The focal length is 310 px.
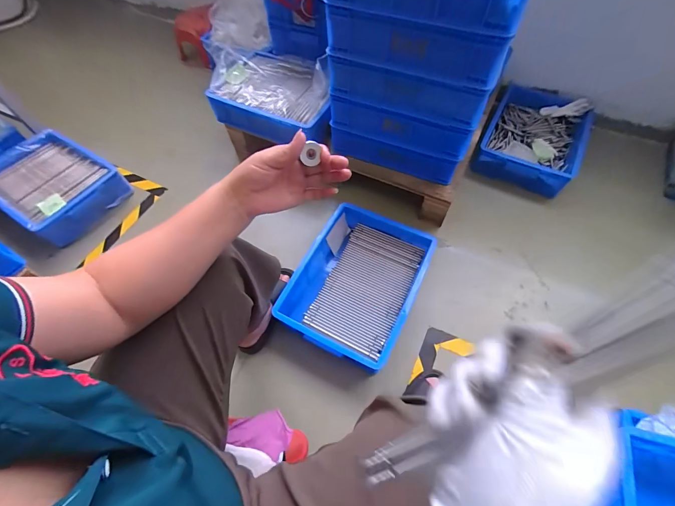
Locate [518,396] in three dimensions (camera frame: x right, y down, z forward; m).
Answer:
(0.089, 0.070, 0.150)

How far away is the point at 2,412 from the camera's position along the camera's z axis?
16.2cm

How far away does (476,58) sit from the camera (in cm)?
67.5

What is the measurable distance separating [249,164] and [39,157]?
1.28 m

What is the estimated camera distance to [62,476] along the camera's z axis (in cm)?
19.5

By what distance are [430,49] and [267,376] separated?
90.1cm

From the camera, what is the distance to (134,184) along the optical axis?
1152 millimetres

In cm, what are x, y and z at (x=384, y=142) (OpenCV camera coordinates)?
(14.3, -33.3, 93.7)

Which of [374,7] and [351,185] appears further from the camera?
[351,185]

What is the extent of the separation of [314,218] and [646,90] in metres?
1.23

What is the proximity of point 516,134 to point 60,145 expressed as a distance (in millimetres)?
1716

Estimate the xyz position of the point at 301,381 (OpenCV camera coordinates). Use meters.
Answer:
(-0.098, 0.350, 0.830)

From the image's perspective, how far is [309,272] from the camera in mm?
926

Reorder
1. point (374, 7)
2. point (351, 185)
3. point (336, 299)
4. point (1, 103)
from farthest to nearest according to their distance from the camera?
1. point (1, 103)
2. point (351, 185)
3. point (336, 299)
4. point (374, 7)

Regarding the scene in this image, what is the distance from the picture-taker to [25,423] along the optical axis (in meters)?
0.17

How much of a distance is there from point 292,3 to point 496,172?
2.971ft

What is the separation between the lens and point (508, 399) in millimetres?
153

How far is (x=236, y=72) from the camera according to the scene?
1.15 meters

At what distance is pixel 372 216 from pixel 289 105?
487mm

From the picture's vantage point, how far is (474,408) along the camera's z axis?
172mm

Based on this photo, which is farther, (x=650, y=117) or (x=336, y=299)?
(x=650, y=117)

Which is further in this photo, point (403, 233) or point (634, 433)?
point (403, 233)

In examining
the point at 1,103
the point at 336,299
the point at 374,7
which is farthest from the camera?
the point at 1,103
